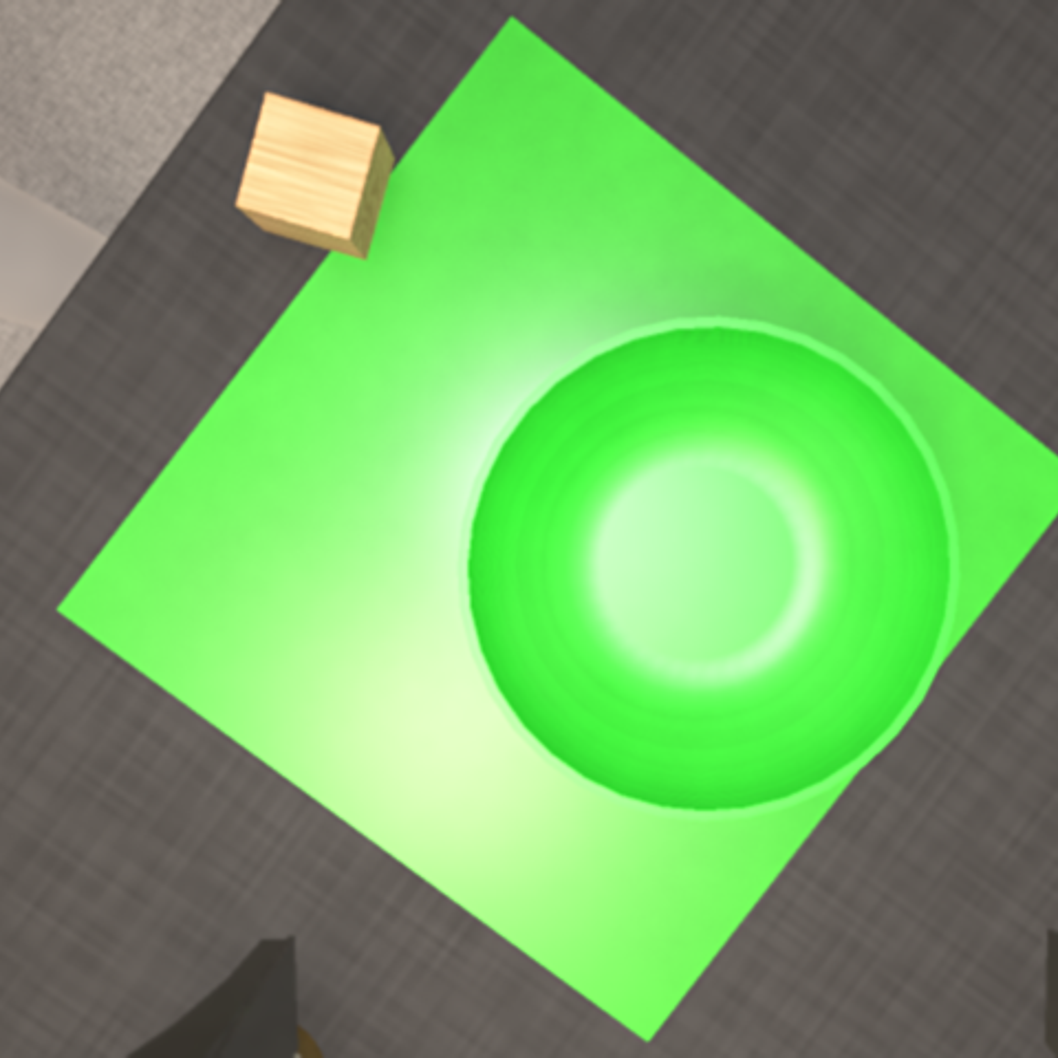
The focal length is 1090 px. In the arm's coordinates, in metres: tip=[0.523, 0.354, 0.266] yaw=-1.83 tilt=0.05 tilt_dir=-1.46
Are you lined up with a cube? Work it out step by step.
Cube: at (316, 177)
Where the gripper would land: (592, 680)
Offset right in the picture ~ -0.083 m
Offset up in the picture ~ 0.159 m
Picture right, in the arm's axes = (cos(yaw), sin(yaw)) = (cos(-1.83), sin(-1.83)) = (-0.256, -0.967)
Picture up, in the arm's axes = (-sin(yaw), cos(yaw)) = (0.967, -0.256)
Move = offset right * picture right + offset up * picture up = -0.083 * (-0.256, -0.967) + 0.159 * (0.967, -0.256) = (0.175, 0.040) m
New position = tip + move = (0.523, 0.354) + (0.175, 0.040) = (0.698, 0.394) m
Distance to move = sqrt(0.175**2 + 0.040**2) = 0.180 m
Lined up (within 0.02 m)? 0.180 >= 0.02, so no
